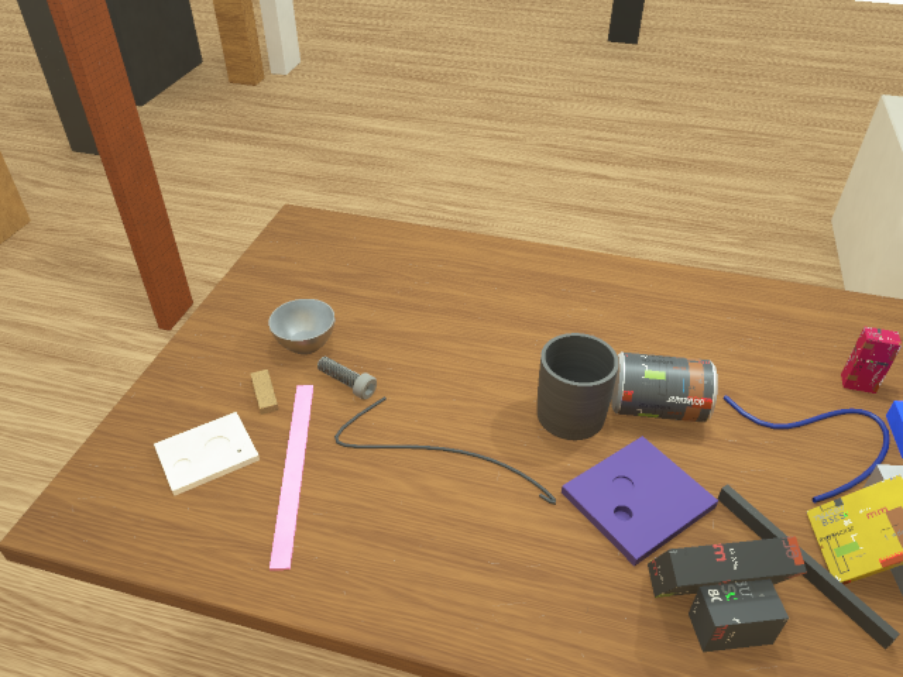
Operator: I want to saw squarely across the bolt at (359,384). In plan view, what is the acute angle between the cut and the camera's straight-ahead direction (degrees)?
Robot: 36°
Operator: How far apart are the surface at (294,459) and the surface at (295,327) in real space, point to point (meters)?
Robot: 0.22 meters
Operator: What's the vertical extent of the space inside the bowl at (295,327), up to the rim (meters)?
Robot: 0.04 meters
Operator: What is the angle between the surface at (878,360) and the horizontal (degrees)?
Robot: 90°
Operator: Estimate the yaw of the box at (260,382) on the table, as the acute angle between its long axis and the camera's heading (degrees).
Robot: 21°
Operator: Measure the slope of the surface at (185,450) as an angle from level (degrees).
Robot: 0°
